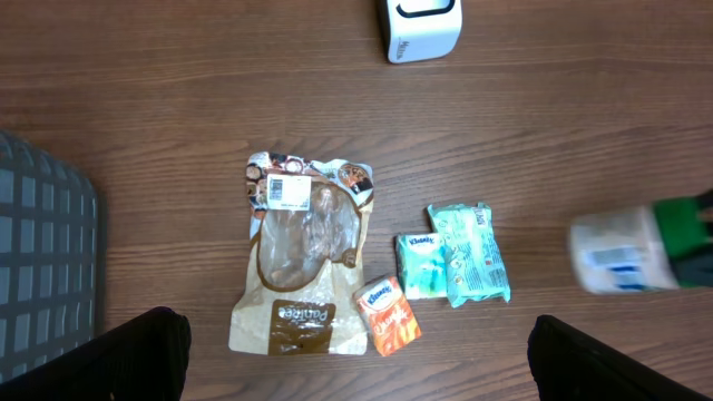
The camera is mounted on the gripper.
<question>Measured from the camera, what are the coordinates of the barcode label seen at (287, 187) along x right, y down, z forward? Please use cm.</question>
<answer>(-8.0, -1.6, 41.0)</answer>
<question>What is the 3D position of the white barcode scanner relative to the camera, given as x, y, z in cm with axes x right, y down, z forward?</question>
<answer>(7.4, -20.8, 42.0)</answer>
